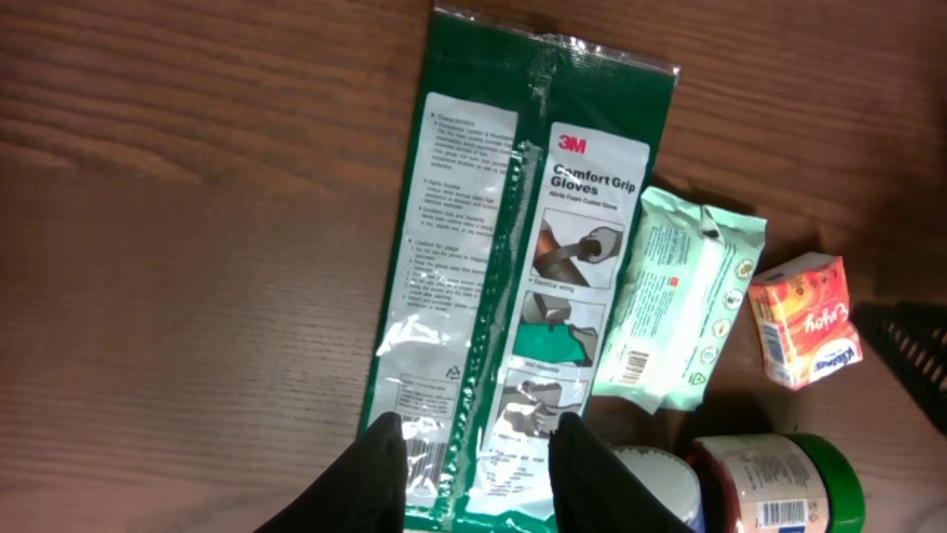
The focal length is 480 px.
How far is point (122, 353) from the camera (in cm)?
26.6
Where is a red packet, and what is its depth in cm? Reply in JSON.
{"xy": [796, 290], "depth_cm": 29.0}
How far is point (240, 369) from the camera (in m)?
0.28
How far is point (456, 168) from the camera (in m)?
0.26
